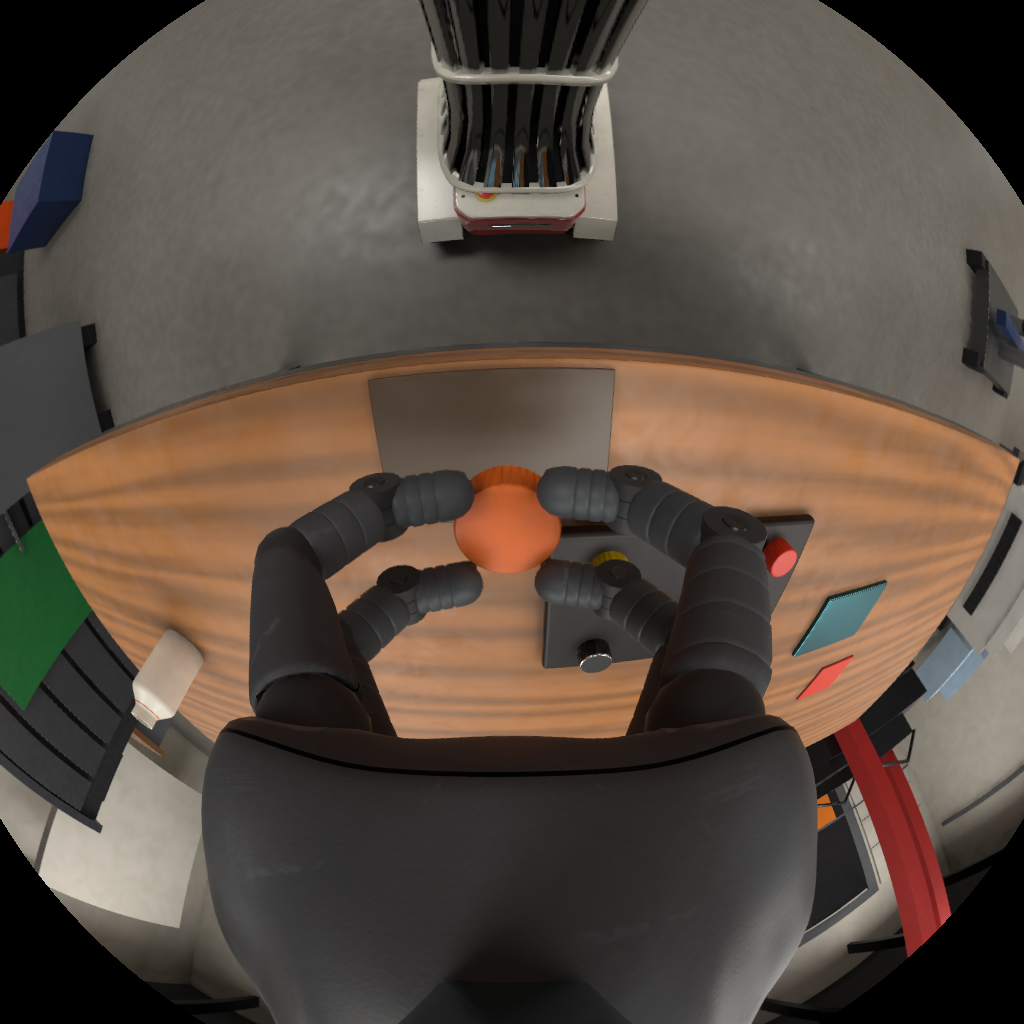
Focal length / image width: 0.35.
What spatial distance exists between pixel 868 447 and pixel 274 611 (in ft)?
1.23

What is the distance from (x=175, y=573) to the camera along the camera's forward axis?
0.805 feet

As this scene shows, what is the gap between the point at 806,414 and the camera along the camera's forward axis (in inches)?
7.16

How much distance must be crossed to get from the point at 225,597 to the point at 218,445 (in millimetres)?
162

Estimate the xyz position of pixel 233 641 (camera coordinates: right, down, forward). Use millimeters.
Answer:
(-306, 142, 294)

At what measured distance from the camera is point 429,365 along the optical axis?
6.74 inches

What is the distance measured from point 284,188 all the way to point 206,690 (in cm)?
129.8

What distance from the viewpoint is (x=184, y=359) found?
0.84 meters

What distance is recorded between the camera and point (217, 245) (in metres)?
0.66

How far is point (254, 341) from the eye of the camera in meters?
0.86

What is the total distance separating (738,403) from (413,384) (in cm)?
18.8

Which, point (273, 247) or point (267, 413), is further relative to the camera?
point (273, 247)

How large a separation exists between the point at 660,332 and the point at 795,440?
88.9 centimetres

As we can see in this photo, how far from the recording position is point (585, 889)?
1.6 cm

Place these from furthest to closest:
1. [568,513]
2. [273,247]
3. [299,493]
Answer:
[273,247] → [299,493] → [568,513]

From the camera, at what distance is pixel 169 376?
864 mm

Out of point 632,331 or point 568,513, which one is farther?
point 632,331

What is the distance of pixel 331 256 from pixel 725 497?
1122 mm

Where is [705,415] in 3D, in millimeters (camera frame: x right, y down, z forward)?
(114, -57, 186)

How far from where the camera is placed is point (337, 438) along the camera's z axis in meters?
0.19

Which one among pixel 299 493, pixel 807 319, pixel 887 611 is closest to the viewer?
pixel 299 493

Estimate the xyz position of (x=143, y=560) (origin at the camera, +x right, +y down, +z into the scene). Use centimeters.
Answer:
(-39.6, 5.2, 23.8)

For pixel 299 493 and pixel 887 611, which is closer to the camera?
pixel 299 493
